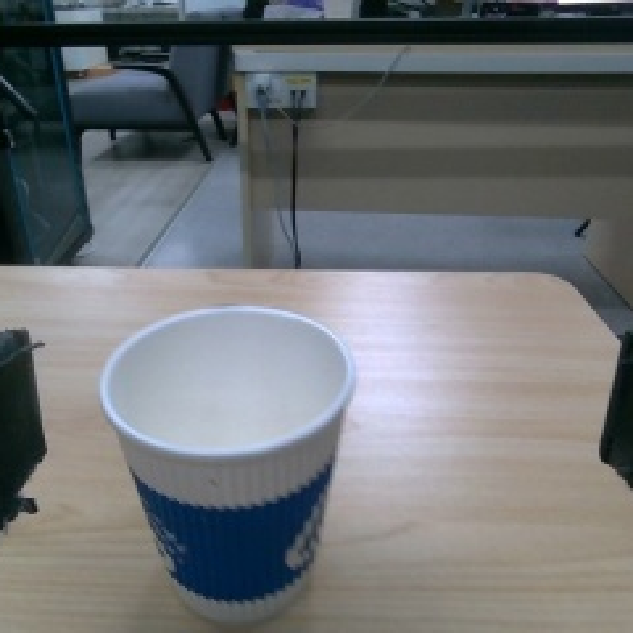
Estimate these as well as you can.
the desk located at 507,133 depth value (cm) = 138.9
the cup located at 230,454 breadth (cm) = 6.6
